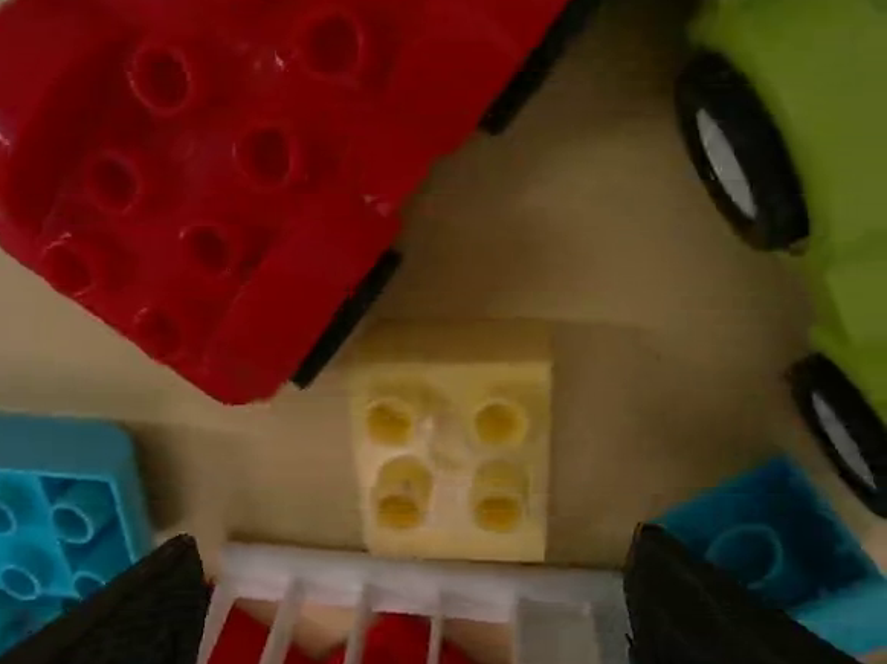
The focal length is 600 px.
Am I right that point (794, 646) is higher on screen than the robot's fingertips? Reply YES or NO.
NO
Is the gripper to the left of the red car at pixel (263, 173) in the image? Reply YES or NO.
NO
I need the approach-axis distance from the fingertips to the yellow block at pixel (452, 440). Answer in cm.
0.7 cm
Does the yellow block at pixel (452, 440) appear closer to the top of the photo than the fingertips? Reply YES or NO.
YES
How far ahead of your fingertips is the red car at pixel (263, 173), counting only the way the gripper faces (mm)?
10 mm
